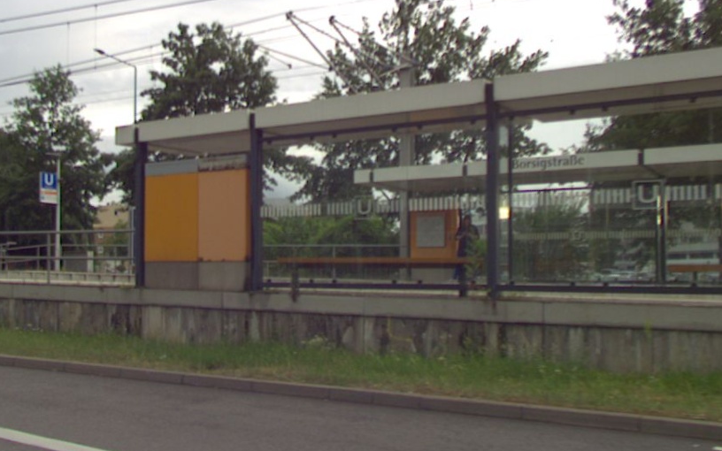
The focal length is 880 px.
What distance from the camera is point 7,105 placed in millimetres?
47016

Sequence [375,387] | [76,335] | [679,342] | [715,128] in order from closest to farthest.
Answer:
[375,387] < [679,342] < [76,335] < [715,128]

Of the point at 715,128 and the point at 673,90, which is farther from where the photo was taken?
the point at 715,128

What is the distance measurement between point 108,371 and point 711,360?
22.5 ft

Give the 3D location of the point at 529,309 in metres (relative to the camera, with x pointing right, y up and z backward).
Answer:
(1.97, -0.98, -10.92)

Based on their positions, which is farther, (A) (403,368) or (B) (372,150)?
(B) (372,150)

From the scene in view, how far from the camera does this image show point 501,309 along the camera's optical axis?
36.3 feet

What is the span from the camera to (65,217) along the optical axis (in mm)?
52435

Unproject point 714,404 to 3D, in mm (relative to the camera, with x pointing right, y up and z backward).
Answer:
(3191, -1596, -8597)

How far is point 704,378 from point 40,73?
43555 millimetres

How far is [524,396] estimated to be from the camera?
8687mm

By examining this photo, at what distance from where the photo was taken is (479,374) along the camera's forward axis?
9.89 metres

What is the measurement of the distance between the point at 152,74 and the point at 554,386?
36.6m

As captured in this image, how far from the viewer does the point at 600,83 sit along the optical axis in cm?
1065

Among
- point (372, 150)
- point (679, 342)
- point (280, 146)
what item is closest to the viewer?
point (679, 342)

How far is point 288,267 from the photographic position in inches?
504

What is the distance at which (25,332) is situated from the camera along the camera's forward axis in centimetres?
1457

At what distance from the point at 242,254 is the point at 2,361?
3.75 metres

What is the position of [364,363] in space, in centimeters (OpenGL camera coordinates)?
(3, -160, -1055)

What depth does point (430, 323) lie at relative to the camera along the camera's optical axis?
454 inches

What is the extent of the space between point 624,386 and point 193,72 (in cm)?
3443

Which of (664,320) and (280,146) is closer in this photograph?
(664,320)

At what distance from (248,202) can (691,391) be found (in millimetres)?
6485
